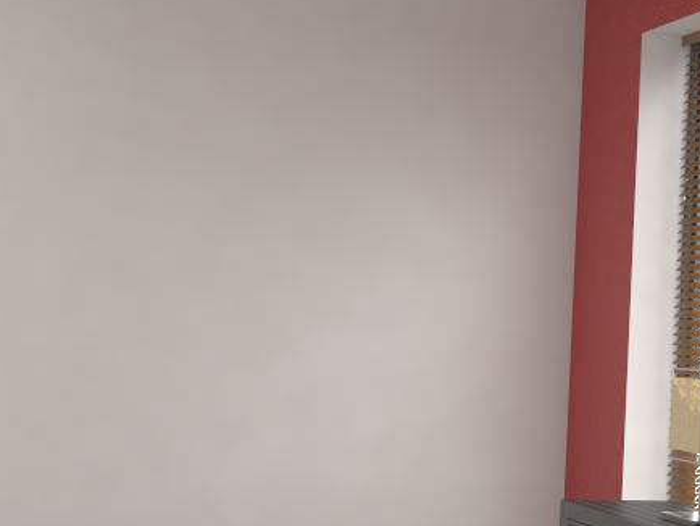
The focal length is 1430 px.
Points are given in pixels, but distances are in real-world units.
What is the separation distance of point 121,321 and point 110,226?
0.36m

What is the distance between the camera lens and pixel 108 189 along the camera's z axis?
534 centimetres

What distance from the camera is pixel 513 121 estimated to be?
5.81 metres

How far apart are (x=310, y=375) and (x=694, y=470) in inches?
58.3

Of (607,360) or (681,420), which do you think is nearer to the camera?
(681,420)

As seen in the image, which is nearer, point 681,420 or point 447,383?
point 681,420

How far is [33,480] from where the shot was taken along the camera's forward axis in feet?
17.2

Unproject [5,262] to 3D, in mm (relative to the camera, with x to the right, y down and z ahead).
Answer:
(-1263, -3, 5229)

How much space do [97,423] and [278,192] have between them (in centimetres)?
111

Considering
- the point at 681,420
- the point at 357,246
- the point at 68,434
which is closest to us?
the point at 681,420

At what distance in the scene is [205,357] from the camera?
5429 millimetres

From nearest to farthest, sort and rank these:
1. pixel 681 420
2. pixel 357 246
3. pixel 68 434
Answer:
pixel 681 420, pixel 68 434, pixel 357 246

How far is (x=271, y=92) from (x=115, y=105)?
0.61 m

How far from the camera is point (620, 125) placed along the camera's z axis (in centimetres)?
556

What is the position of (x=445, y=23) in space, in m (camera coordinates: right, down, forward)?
(0.38, -0.96, 5.74)

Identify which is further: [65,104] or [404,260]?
[404,260]

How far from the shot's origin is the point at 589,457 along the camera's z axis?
5.64 m

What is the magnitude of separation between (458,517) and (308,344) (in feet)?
3.06

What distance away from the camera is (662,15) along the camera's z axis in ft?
17.3

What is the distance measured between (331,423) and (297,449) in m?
0.17

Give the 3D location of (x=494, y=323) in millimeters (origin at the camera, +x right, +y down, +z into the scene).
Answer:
(581, 244, 5767)

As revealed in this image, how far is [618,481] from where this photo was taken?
5.39 metres

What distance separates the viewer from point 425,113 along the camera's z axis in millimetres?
5704
